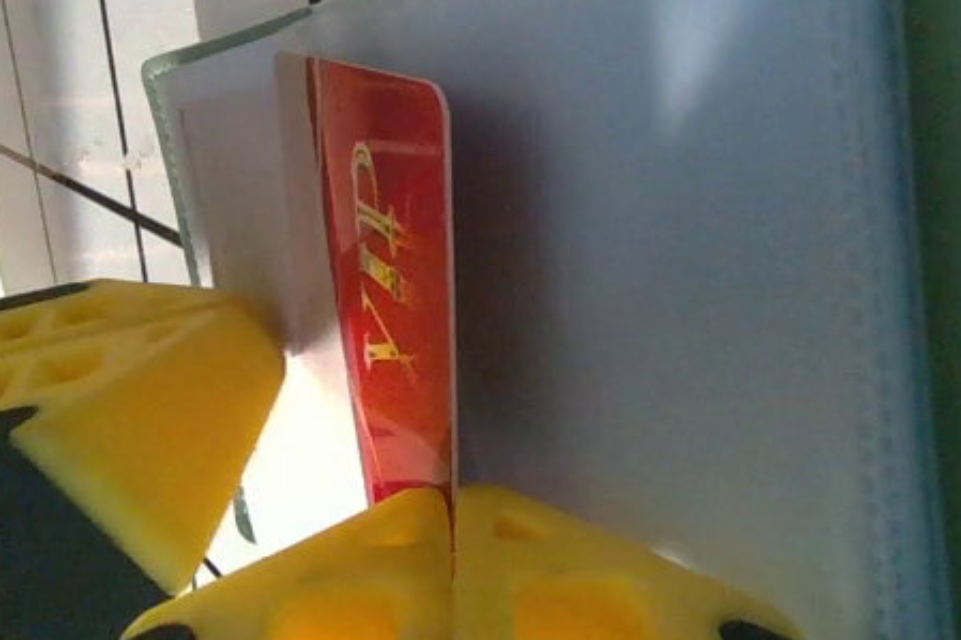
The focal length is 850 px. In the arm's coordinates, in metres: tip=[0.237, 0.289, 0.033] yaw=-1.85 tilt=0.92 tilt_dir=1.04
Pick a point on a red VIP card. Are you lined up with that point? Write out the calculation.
Red VIP card: pixel (377, 123)
Going straight down, the gripper lands at: (563, 478)
Gap right in the picture ~ -0.013 m
Gap up in the picture ~ 0.044 m
Picture right, in the arm's axes = (cos(yaw), sin(yaw)) = (cos(-1.85), sin(-1.85)) = (-0.276, -0.961)
Picture up, in the arm's axes = (-sin(yaw), cos(yaw)) = (0.961, -0.276)
Move = gap right * picture right + gap up * picture up = -0.013 * (-0.276, -0.961) + 0.044 * (0.961, -0.276) = (0.046, 0.000) m
New position = tip + move = (0.237, 0.289) + (0.046, 0.000) = (0.283, 0.289) m
Distance to move = sqrt(0.046**2 + 0.000**2) = 0.046 m
Lined up (within 0.02 m)? 0.046 >= 0.02, so no
